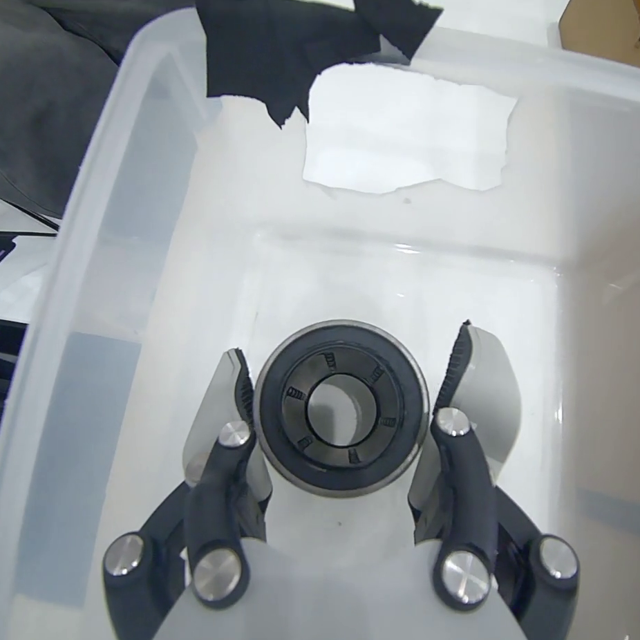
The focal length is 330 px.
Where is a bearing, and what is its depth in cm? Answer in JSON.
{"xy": [341, 455], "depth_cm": 9.8}
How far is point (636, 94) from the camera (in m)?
0.089
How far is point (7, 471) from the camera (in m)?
0.064
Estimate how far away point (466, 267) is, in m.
0.181
